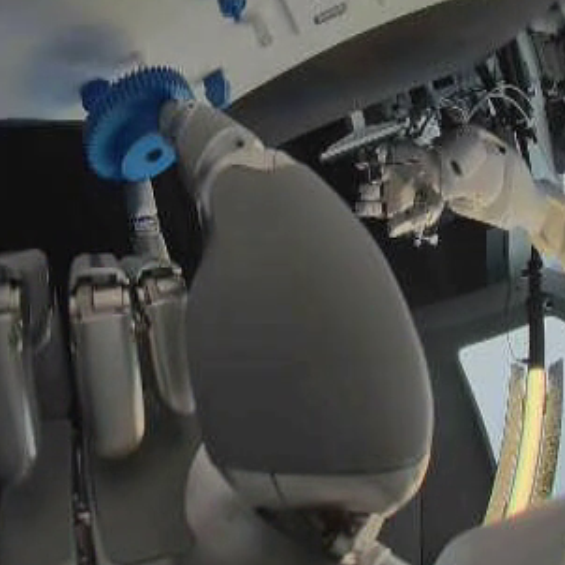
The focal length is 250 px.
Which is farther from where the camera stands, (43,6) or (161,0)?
(161,0)

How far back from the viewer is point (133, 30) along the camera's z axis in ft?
0.279

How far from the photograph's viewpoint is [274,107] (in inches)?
12.41

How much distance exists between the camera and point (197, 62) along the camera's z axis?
0.144 metres

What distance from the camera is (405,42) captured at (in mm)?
227

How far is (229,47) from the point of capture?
143 millimetres

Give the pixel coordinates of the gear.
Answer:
(137,122)

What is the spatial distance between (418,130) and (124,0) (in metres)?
1.517

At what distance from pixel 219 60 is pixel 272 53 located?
1.90 inches

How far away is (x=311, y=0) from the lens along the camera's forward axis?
0.378 ft

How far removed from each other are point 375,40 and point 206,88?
0.594 feet

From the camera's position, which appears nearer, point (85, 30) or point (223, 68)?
point (85, 30)

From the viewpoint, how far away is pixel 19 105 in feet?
0.246

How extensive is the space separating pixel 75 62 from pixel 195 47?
0.078 m

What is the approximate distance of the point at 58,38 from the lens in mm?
59

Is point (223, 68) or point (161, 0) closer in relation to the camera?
point (161, 0)

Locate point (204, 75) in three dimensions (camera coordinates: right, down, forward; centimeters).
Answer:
(-5.6, -13.2, 16.5)

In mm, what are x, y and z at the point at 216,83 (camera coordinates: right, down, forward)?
(-47, -126, 167)
